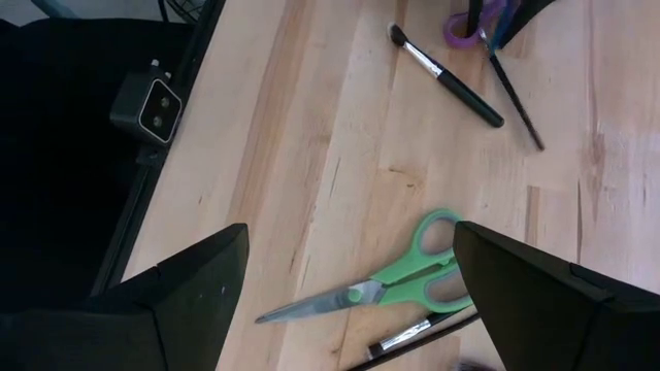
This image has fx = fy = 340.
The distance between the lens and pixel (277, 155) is 0.298 metres.
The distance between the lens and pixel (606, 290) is 0.066 metres.
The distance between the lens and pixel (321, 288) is 0.267 metres.
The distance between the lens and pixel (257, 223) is 0.282 metres.
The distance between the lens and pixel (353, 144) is 0.300 metres.
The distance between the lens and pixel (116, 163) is 0.436 metres.
